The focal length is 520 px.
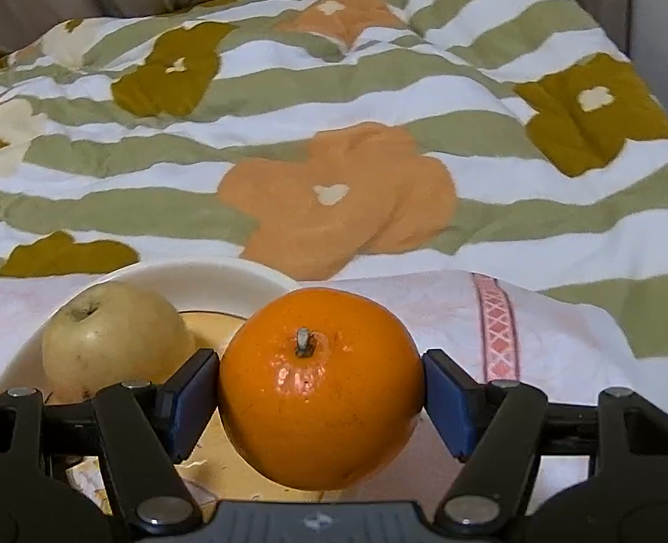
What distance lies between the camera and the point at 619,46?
104.5cm

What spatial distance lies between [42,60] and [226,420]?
4.498ft

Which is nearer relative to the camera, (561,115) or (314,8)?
(561,115)

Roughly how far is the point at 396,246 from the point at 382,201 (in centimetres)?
5.8

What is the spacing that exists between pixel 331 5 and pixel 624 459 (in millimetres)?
1003

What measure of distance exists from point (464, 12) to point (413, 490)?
2.694 ft

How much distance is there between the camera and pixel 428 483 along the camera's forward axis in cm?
20.4

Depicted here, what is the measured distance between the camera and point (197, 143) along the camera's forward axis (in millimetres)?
716

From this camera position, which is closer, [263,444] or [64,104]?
[263,444]

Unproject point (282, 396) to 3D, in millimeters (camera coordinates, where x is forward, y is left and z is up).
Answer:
(117, 12, -29)

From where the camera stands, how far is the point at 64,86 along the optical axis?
0.93 m

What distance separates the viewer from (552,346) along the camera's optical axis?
23.2cm

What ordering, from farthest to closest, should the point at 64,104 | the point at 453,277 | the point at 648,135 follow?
the point at 64,104
the point at 648,135
the point at 453,277

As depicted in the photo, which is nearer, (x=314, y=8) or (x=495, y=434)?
(x=495, y=434)

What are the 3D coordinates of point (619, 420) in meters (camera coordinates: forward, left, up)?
(0.078, -0.049, -0.026)

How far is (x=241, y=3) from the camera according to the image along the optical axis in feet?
3.48

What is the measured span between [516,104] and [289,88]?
0.31m

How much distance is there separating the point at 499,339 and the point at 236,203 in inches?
16.88

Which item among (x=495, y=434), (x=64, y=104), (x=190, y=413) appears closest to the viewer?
(x=495, y=434)

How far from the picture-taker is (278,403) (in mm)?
117

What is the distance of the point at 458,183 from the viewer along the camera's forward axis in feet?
1.83

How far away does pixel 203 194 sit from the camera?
0.62 m

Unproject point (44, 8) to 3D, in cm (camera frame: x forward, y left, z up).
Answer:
(115.0, 79.9, 71.9)
